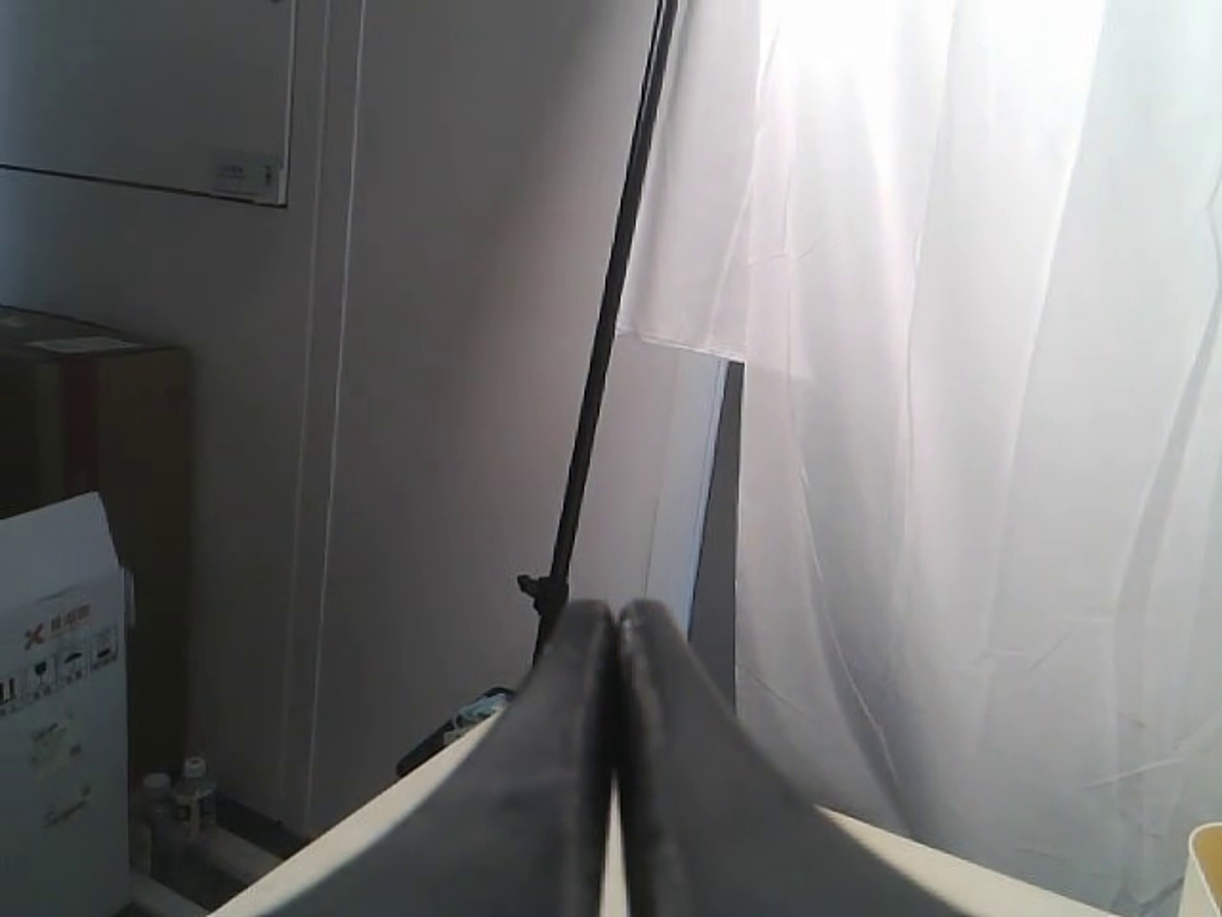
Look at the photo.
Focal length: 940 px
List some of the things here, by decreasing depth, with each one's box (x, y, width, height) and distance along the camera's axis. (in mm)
- clear plastic bottle: [174, 757, 44, 85], 1615 mm
- clear plastic bottle: [130, 772, 44, 105], 1594 mm
- brown cardboard box: [0, 306, 193, 468], 1399 mm
- white cardboard box: [0, 495, 130, 422], 1323 mm
- white curtain: [624, 0, 598, 913], 813 mm

